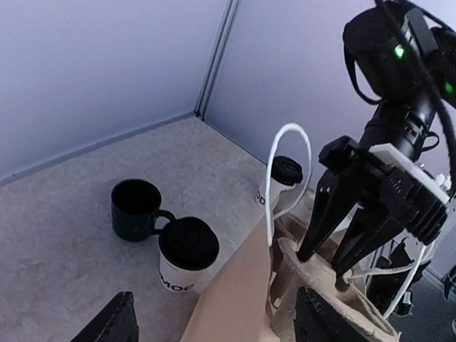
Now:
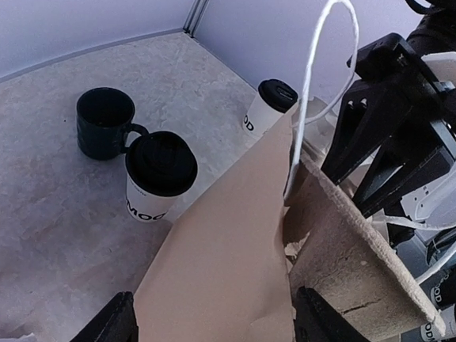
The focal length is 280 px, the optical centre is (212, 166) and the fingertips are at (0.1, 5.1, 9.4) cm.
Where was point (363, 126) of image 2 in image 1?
[327, 208]
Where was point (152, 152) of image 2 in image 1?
[180, 235]
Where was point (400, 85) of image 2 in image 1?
[351, 175]
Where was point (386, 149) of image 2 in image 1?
[358, 219]
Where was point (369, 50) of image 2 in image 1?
[329, 149]
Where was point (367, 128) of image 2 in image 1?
[330, 210]
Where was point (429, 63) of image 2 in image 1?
[375, 153]
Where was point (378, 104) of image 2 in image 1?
[335, 192]
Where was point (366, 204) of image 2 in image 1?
[340, 264]
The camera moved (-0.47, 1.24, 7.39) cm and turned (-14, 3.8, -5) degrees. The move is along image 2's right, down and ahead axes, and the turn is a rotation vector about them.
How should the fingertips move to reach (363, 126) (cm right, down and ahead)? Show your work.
In image 1: (327, 208)
Lens distortion: too large to triangulate
Estimated depth ≈ 14.1 cm
Right of the camera ≈ 8.5 cm
Down from the camera ≈ -2.3 cm
Offset = (right, down, depth) - fingertips = (8.5, -2.3, 14.1) - (0.1, 5.1, 9.4) = (8.4, -7.4, 4.7) cm
Between the fingers? no
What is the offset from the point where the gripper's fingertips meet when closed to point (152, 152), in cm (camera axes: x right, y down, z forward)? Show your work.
In image 1: (180, 235)
Lens distortion: too large to triangulate
Estimated depth ≈ 32.5 cm
Right of the camera = (x - centre x) * depth / focal length = (152 - 212) * 32.5 / 280 = -7.0 cm
Down from the camera = (y - centre y) * depth / focal length = (152 - 166) * 32.5 / 280 = -1.6 cm
Offset = (right, down, depth) - fingertips = (-7.0, -1.6, 32.5) - (0.1, 5.1, 9.4) = (-7.1, -6.7, 23.1) cm
Between the fingers? no
